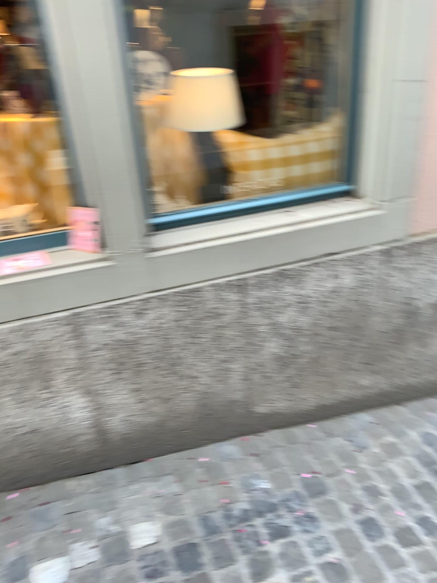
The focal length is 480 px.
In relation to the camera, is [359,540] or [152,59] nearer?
[359,540]

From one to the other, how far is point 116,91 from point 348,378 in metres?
1.53

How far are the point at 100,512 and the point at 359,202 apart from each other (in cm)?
154

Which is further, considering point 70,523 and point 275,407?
point 275,407

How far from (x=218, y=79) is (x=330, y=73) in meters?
0.53

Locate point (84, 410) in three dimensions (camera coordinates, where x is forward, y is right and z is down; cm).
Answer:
(182, -50, 47)

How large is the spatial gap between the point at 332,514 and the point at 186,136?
1.59 m

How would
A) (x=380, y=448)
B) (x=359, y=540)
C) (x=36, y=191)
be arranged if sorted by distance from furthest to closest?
(x=380, y=448)
(x=36, y=191)
(x=359, y=540)

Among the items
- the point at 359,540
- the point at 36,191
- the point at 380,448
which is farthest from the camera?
the point at 380,448

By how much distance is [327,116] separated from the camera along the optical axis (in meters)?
2.01

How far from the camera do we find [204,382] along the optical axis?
1.94 m

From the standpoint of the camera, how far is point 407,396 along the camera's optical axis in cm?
235

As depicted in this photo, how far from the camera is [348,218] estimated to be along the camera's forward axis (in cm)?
186

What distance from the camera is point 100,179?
5.08 ft

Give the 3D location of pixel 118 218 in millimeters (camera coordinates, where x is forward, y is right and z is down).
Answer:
(1592, -328, -220)

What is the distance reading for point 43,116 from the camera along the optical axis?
1800mm

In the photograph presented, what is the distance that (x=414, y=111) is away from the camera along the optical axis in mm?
1723

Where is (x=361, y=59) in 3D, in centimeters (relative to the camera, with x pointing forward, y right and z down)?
(177, 53, -83)

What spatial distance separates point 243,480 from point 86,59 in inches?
62.5

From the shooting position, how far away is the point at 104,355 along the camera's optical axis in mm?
1750

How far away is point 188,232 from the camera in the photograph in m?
1.75

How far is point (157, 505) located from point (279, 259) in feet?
3.37
